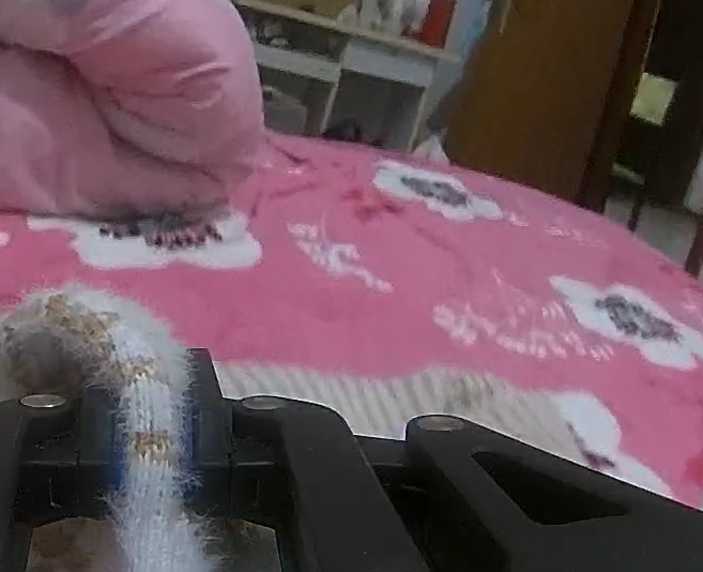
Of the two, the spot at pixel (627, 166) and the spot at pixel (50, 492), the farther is the spot at pixel (627, 166).
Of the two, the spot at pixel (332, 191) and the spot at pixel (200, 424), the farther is the spot at pixel (332, 191).
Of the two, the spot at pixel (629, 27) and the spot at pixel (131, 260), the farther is the spot at pixel (629, 27).
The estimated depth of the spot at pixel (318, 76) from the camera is 2.24 metres.
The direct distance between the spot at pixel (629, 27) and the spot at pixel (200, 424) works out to 3.04 metres.
